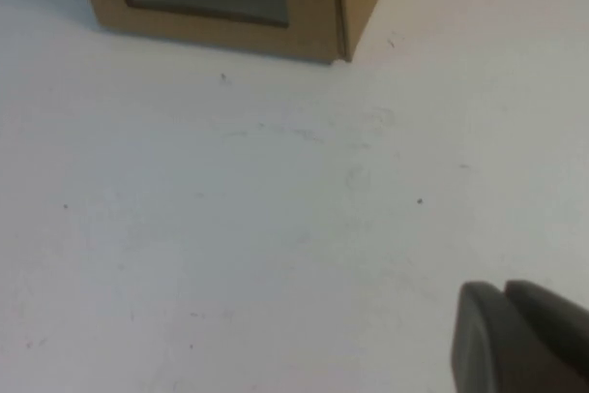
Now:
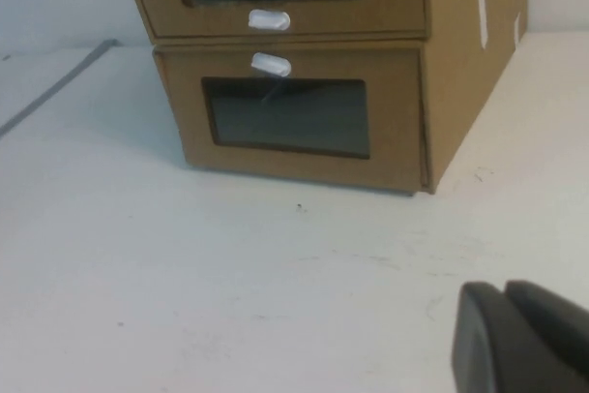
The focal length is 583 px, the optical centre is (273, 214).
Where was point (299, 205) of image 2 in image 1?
[220, 74]
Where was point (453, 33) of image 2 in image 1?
out of view
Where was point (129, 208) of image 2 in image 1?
[41, 77]
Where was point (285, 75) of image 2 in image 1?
out of view
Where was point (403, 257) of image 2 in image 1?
[321, 129]
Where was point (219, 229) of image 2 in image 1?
[140, 101]
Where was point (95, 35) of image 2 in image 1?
out of view
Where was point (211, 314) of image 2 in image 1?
[142, 189]
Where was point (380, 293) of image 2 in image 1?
[300, 165]
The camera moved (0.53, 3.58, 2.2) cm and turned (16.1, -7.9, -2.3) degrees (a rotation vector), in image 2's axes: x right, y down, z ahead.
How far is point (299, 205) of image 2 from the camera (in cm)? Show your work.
In image 1: (220, 74)
Lens distortion: small
Corrected for the turn = (220, 74) rotated by (-16.1, 7.9, 2.3) degrees = (304, 240)
Disparity in y = 240 − 205 = 35 px
Pixels from centre = 240 − 214 = 26 px
Depth = (focal length × move down − pixels from centre × move ahead) ÷ disparity = (583 × 3.58 − 26 × 2.2) ÷ 35 = (2087.14 − 57.2) ÷ 35 = 2029.94 ÷ 35 = 58.0 cm
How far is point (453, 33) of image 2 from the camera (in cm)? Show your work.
In image 1: out of view, so can't triangulate
Depth by eye ≈ 48.5 cm
